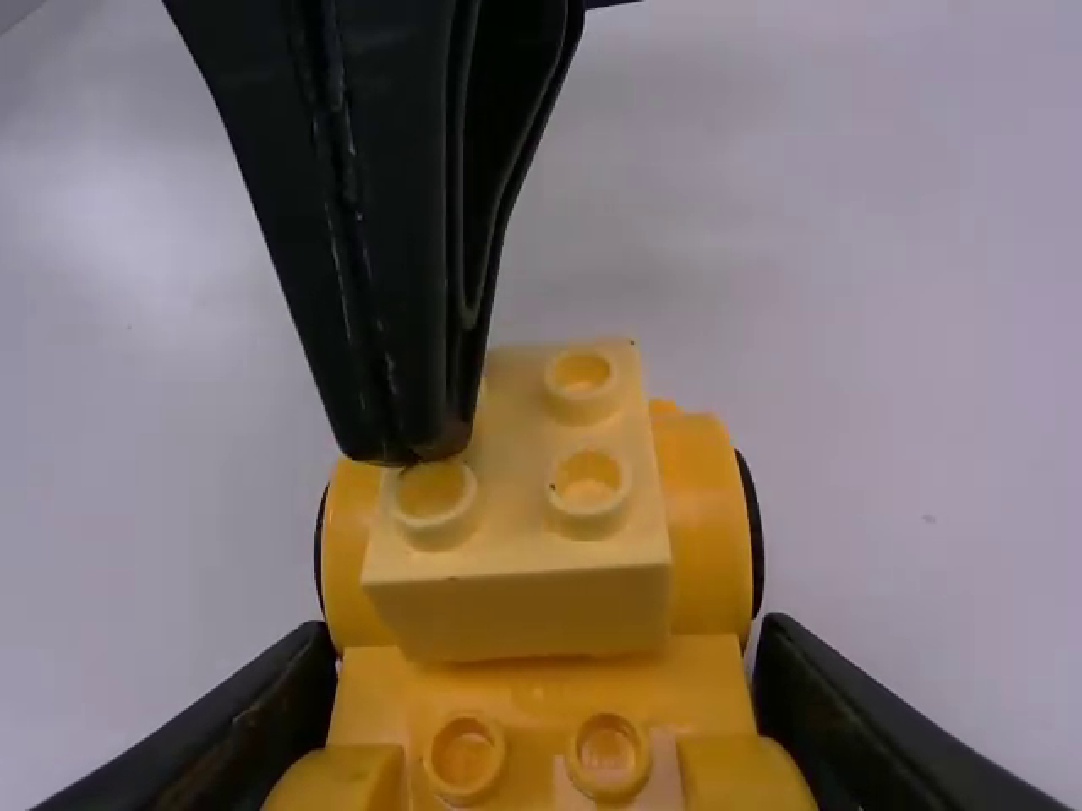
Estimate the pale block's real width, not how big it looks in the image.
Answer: approximately 33 mm
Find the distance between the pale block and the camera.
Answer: approximately 72 mm
